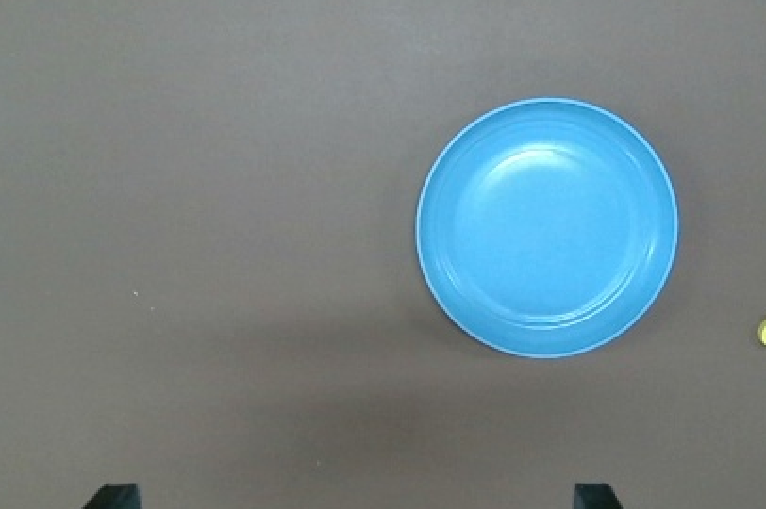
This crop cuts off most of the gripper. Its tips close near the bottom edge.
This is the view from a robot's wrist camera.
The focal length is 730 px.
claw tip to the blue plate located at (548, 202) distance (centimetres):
42.6
